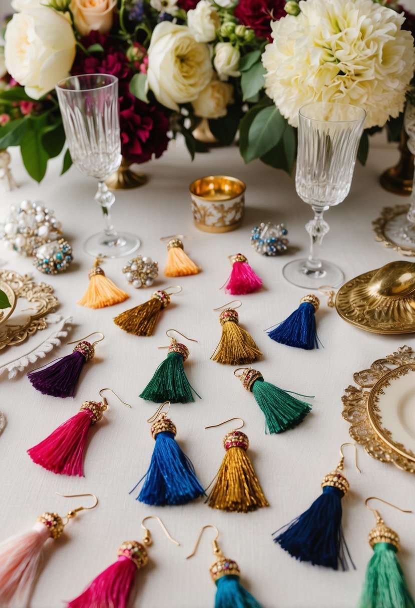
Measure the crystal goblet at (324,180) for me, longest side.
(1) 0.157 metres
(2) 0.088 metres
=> 1
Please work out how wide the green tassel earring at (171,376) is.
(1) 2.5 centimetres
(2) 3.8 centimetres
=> 2
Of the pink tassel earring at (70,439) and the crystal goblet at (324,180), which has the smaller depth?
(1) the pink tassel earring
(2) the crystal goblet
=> 1
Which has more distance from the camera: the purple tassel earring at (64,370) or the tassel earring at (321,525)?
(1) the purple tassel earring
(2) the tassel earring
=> 1
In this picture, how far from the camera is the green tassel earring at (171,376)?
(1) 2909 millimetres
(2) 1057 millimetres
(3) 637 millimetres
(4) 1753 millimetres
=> 3
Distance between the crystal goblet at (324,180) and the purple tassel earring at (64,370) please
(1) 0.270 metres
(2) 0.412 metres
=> 1
